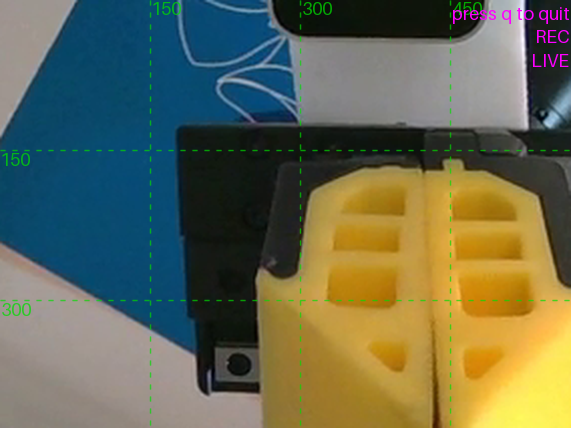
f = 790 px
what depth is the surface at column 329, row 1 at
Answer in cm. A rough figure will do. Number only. 15
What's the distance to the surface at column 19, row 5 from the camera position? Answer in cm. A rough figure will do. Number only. 65
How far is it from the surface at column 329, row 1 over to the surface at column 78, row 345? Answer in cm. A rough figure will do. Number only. 64
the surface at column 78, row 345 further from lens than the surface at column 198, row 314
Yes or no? yes
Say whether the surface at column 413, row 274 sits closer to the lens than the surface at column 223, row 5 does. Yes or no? yes
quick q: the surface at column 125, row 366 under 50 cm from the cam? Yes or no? no
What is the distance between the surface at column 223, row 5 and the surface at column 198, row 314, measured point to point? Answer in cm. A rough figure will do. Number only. 51
